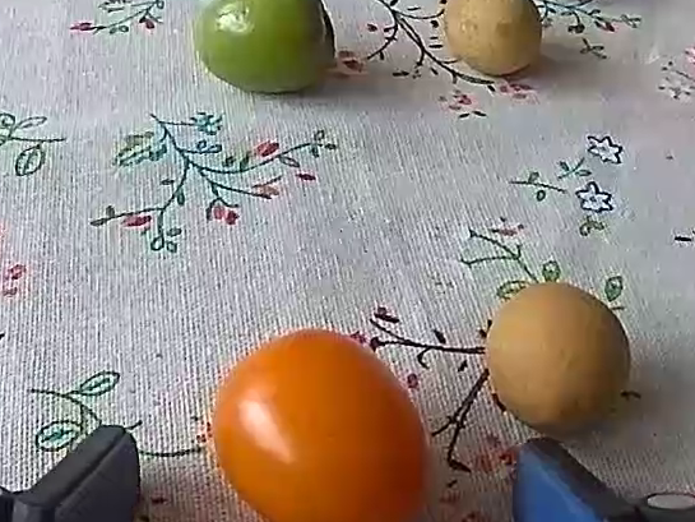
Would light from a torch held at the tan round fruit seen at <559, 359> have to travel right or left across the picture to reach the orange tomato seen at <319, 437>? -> left
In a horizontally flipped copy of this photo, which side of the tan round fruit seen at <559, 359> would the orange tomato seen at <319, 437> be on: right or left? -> right
